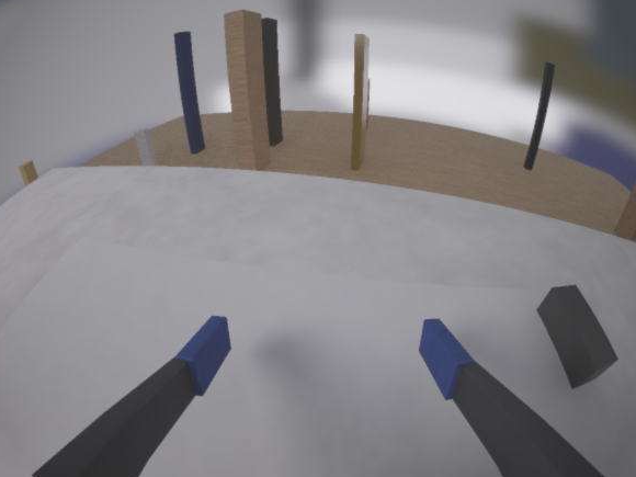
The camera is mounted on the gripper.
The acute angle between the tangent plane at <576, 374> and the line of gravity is 0°.
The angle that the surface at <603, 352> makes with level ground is 0°.
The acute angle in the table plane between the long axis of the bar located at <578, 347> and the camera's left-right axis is 87°.
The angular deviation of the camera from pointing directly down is 53°.
